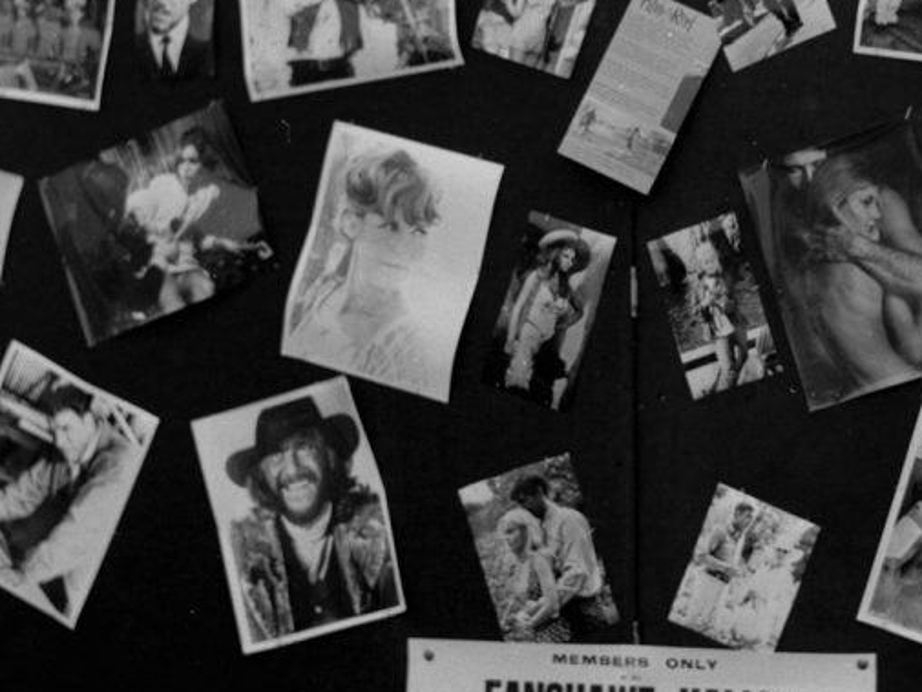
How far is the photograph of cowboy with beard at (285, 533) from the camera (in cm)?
185.7
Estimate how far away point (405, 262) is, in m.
1.835
